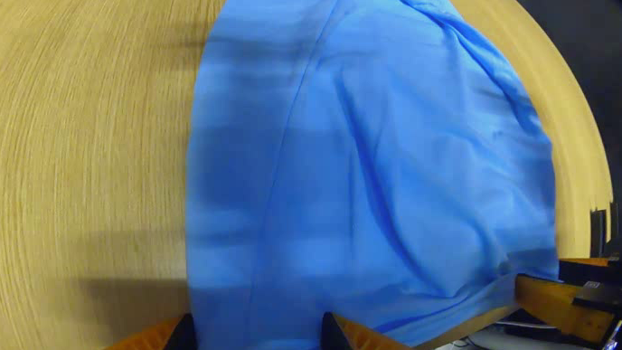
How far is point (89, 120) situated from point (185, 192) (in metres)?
0.083

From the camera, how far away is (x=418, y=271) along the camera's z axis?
163 mm

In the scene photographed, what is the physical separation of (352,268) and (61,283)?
17.0cm

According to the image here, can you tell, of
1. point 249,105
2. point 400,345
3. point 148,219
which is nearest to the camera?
point 400,345

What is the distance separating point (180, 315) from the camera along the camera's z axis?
0.405 ft

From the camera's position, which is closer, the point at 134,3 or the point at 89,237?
the point at 89,237

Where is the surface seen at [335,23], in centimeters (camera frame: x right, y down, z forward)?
(2.5, -13.3, 19.6)

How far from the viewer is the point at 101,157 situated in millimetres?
132

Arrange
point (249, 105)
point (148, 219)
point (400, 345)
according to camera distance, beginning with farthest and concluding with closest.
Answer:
point (249, 105) → point (148, 219) → point (400, 345)

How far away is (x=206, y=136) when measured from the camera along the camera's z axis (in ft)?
0.491

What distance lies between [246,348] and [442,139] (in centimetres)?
19.3

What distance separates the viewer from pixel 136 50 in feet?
0.508

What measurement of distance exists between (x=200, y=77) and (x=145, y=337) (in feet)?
0.545

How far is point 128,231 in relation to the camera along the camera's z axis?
0.128m

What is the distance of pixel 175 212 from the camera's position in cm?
13.8

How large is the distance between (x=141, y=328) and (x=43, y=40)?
26.7cm

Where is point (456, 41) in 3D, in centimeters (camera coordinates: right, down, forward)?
(14.9, -15.0, 23.1)

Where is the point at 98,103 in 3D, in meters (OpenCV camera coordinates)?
(-0.128, -0.055, 0.139)

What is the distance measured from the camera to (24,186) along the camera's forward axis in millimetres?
112

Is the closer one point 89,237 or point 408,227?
point 89,237

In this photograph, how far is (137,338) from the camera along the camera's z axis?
0.092 meters

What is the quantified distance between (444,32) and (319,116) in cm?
19.3
